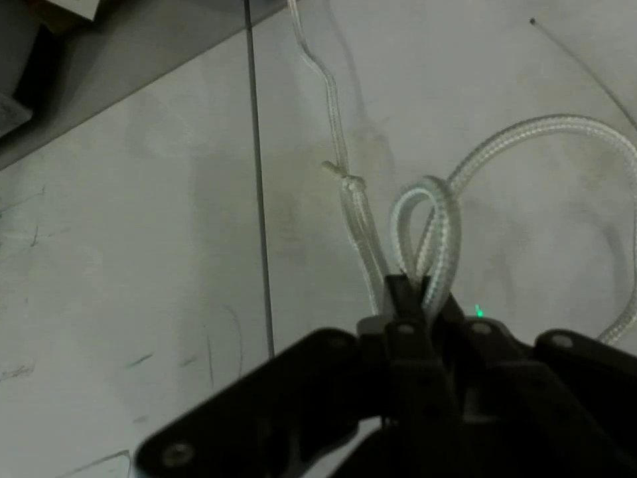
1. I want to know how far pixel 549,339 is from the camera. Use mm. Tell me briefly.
120 mm, roughly.
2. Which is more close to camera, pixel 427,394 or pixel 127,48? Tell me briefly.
Looks like pixel 427,394.
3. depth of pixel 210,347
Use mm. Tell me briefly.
Maybe 376 mm.
